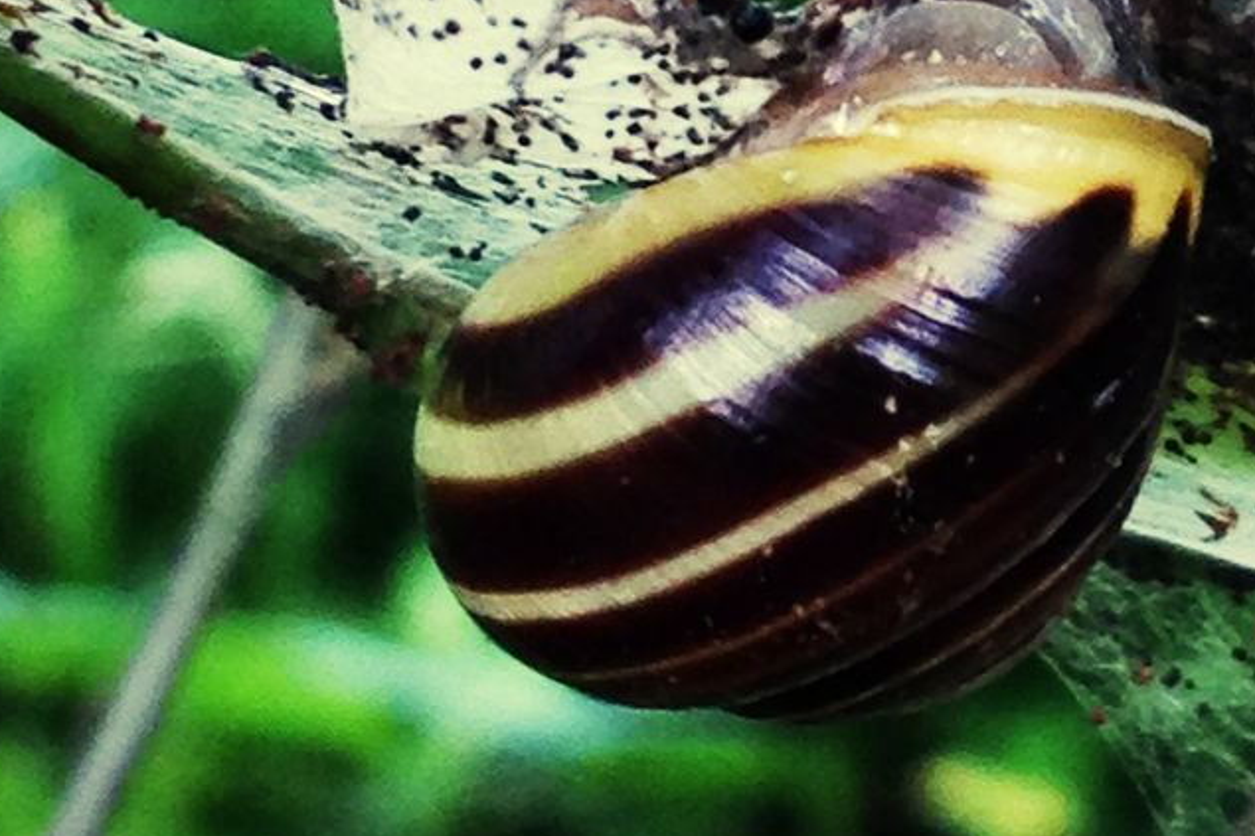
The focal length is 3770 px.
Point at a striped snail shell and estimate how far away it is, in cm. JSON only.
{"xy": [831, 382], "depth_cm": 9.6}
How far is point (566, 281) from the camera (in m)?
0.097
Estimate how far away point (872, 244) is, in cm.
9.6
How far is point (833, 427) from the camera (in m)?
0.096
